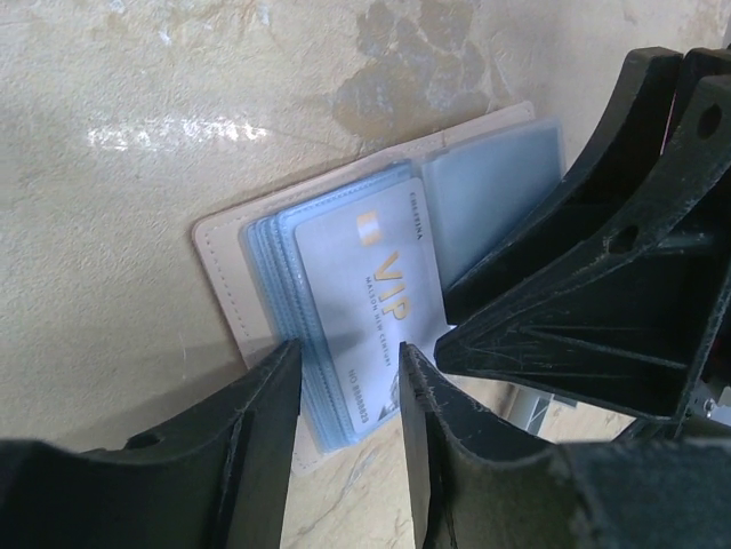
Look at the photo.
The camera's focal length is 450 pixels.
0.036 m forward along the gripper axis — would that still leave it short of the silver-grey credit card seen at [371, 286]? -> no
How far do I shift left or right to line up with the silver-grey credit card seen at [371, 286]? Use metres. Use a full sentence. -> The left-right offset of the silver-grey credit card seen at [371, 286] with respect to the end effector is 0.008 m right.
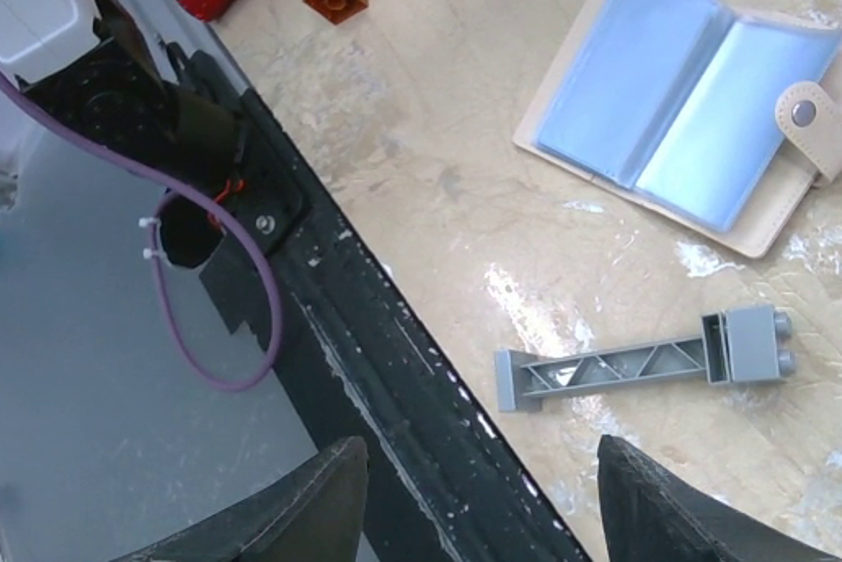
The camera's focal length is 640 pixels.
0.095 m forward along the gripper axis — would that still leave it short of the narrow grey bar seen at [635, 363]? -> yes
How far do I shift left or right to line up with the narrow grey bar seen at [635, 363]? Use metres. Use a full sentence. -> The left-right offset of the narrow grey bar seen at [635, 363] with respect to the end effector is 0.073 m right.
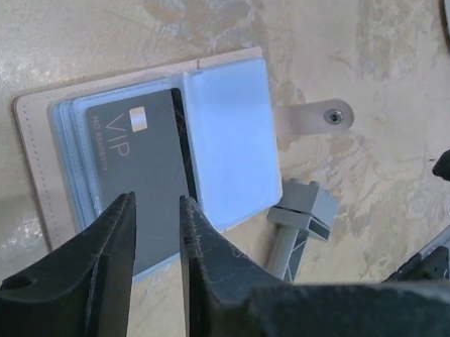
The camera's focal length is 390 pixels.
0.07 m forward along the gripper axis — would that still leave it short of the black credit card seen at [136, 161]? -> no
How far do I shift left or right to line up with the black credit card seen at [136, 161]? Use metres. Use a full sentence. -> The left-right offset of the black credit card seen at [136, 161] with respect to the end effector is 0.011 m left.
